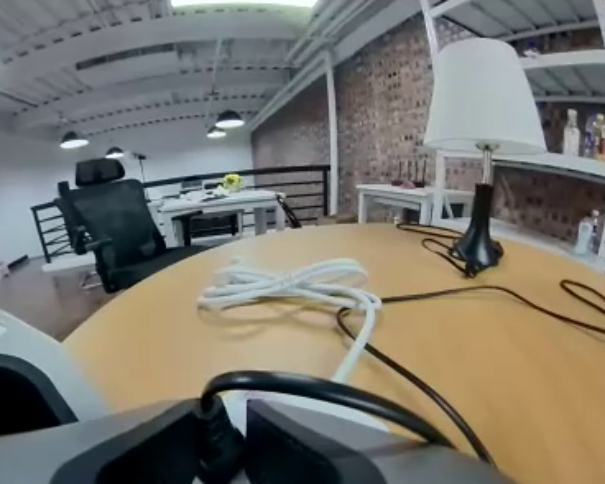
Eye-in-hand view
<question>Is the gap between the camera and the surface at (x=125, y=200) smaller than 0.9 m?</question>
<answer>No</answer>
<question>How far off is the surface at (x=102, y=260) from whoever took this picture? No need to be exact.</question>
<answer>0.9 m</answer>
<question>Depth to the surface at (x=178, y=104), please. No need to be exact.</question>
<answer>4.0 m</answer>
